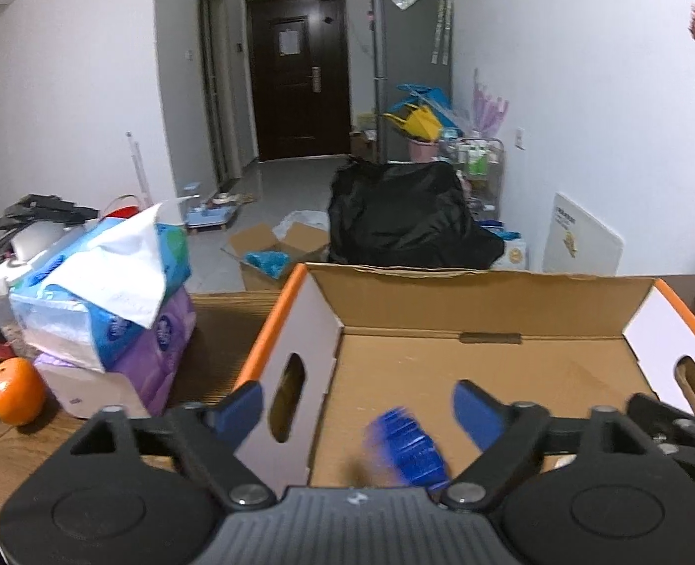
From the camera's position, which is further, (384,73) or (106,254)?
(384,73)

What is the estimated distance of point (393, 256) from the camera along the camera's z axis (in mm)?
1287

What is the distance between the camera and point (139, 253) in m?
0.233

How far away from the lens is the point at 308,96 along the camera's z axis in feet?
13.038

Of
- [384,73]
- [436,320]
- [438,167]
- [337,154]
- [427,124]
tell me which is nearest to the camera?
[436,320]

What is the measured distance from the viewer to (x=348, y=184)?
1.274 m

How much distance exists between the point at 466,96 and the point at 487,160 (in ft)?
2.701

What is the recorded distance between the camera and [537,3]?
3.362 feet

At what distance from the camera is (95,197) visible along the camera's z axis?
2245mm

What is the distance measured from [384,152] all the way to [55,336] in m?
2.761

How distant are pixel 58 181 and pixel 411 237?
2663 millimetres

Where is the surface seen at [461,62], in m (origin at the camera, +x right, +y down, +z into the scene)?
(0.747, -1.485, 2.099)

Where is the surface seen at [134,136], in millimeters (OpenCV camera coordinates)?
(-1450, -1000, 2081)

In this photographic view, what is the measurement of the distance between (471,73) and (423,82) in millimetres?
541

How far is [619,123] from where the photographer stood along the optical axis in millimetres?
778

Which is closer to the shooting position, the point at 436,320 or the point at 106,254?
the point at 106,254

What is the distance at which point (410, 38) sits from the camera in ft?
7.324

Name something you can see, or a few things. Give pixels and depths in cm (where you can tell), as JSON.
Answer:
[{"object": "open cardboard box", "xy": [485, 360], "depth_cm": 28.9}, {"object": "orange", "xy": [16, 390]}]
